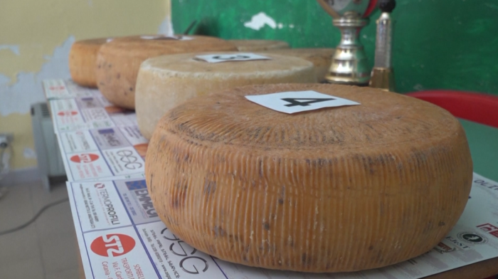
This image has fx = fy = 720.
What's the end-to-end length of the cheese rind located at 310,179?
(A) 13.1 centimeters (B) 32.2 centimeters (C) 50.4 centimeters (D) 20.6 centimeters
(B)

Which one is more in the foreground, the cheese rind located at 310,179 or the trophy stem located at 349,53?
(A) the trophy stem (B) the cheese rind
(B)

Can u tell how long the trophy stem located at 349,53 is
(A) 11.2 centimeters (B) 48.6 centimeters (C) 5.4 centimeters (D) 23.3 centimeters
(A)

